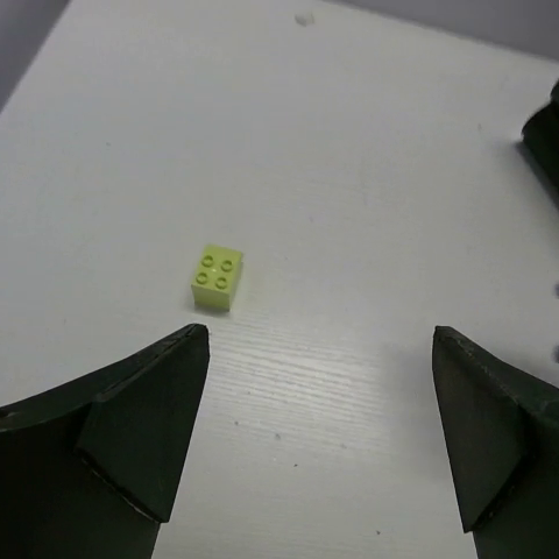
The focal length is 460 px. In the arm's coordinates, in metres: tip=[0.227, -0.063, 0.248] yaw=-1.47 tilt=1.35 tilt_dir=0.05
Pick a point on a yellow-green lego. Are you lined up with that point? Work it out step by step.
Yellow-green lego: at (218, 270)
Going straight down, the gripper lands at: (267, 438)
Gap right in the picture ≈ -0.052 m
Gap up in the picture ≈ 0.126 m
Picture right, in the arm's axes = (cos(yaw), sin(yaw)) = (cos(-1.47), sin(-1.47)) = (0.101, -0.995)
Picture up, in the arm's axes = (-sin(yaw), cos(yaw)) = (0.995, 0.101)
Move = gap right × picture right + gap up × picture up = -0.052 × (0.101, -0.995) + 0.126 × (0.995, 0.101) = (0.120, 0.064) m
New position = tip + move = (0.227, -0.063) + (0.120, 0.064) = (0.347, 0.001) m
Length of the move = √(0.120² + 0.064²) = 0.136 m
Lined up (within 0.02 m)? 0.136 ≥ 0.02, so no
